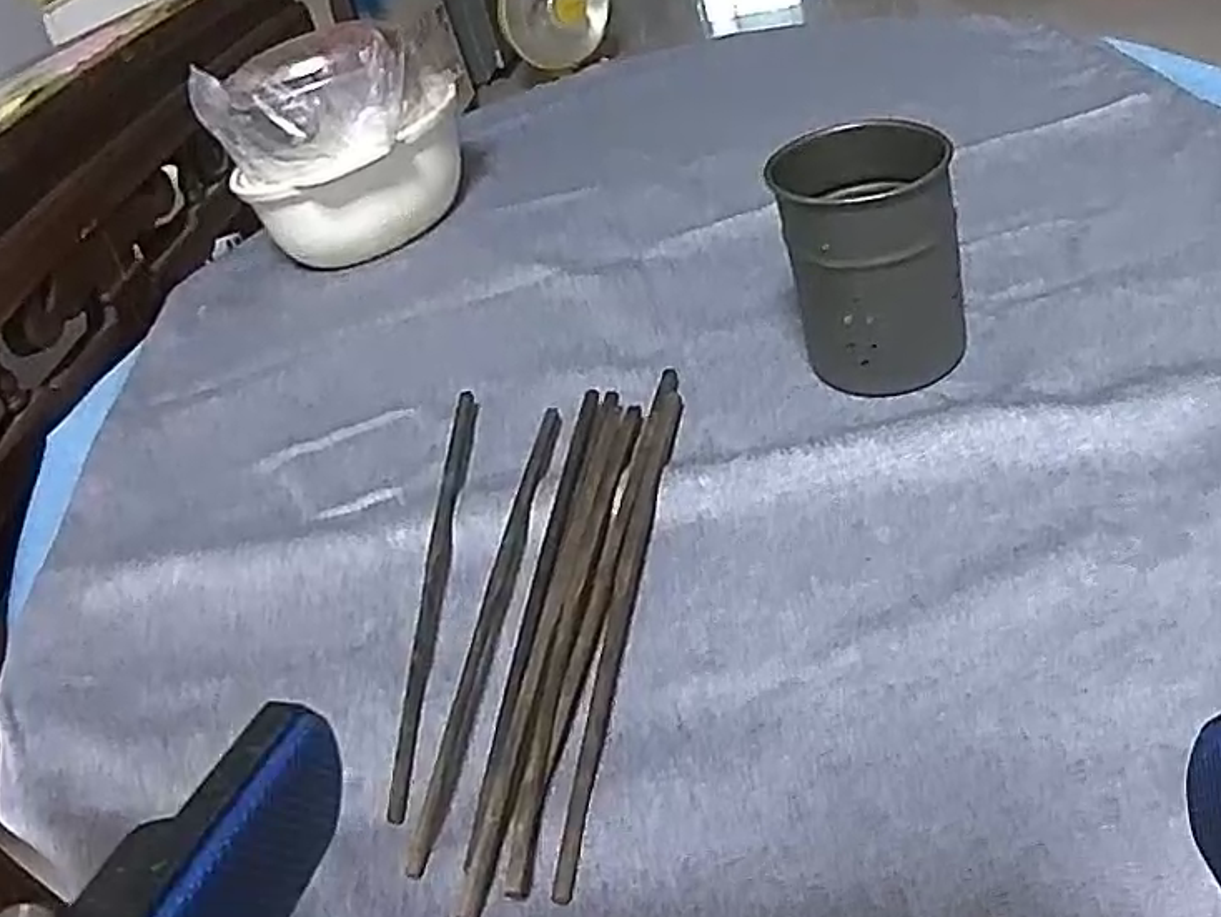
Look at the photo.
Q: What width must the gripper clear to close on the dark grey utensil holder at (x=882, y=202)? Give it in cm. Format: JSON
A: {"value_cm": 6.9}
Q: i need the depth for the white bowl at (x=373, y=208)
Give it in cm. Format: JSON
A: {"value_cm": 64.9}
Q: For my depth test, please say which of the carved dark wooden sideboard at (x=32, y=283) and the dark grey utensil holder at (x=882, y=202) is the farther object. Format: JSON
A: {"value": "carved dark wooden sideboard"}
